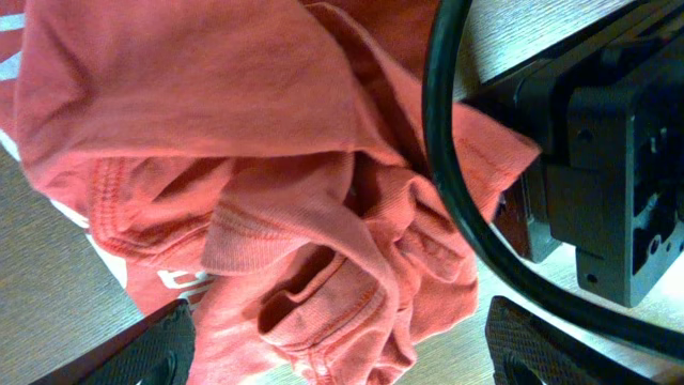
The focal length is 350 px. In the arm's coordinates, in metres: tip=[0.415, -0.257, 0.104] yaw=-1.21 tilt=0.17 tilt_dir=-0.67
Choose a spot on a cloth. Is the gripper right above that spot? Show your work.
Cloth: at (279, 240)
Where the gripper would land: (322, 230)
Offset right in the picture: about -0.019 m
Offset up in the picture: about -0.004 m
Picture right, in the arm's axes = (cos(yaw), sin(yaw)) = (cos(-1.21), sin(-1.21)) = (0.353, -0.936)
Picture up, in the arm's axes = (-sin(yaw), cos(yaw)) = (0.936, 0.353)
Move = offset right * picture right + offset up * picture up = -0.019 * (0.353, -0.936) + (-0.004) * (0.936, 0.353) = (-0.010, 0.016) m
Goal = tip + move = (0.415, -0.257) + (-0.010, 0.016) = (0.405, -0.241) m
Length of the move = sqrt((-0.010)^2 + 0.016^2) = 0.019 m
Lined up (within 0.02 m)? 0.019 < 0.02, so yes
